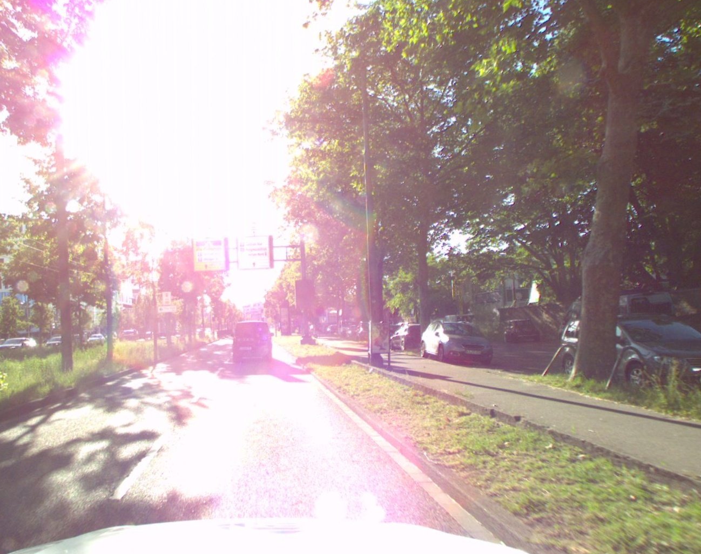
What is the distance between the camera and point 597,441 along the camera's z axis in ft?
18.5

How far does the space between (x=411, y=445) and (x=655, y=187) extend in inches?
1113

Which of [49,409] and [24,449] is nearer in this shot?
[24,449]

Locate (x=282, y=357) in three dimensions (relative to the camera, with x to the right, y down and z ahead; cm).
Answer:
(-374, 416, 2711)

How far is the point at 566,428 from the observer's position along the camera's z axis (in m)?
6.58

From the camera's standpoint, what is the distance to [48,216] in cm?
1790

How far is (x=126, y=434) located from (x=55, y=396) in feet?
14.6

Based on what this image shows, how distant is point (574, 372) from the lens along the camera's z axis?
11041 mm

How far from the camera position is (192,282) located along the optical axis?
39076mm

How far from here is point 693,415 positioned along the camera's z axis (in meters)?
7.49

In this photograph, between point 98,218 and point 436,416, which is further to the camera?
point 98,218

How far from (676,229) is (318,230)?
74.3 ft

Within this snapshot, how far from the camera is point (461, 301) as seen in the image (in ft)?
205

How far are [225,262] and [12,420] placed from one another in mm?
26835

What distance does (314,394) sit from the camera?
37.6ft

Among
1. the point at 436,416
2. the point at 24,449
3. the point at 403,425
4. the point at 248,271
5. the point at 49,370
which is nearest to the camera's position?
the point at 24,449

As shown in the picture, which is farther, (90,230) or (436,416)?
(90,230)

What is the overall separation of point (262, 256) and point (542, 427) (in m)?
30.2

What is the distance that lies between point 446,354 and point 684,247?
15786 mm

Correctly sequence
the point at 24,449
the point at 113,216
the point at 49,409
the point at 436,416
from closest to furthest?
the point at 24,449 → the point at 436,416 → the point at 49,409 → the point at 113,216

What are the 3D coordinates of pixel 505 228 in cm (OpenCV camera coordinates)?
(958, -302, 3722)

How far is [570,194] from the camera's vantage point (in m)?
11.3

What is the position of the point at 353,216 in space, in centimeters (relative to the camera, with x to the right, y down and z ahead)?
(-15, -283, 2586)
